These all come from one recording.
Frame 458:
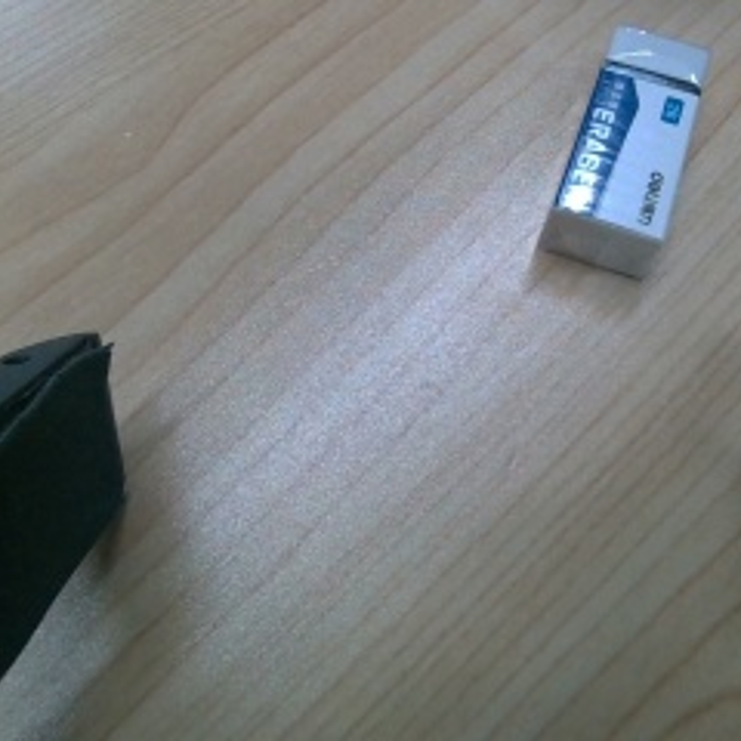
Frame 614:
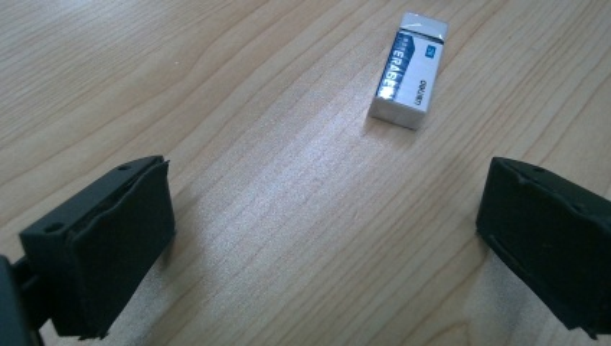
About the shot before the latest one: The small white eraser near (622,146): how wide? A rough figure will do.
17 mm
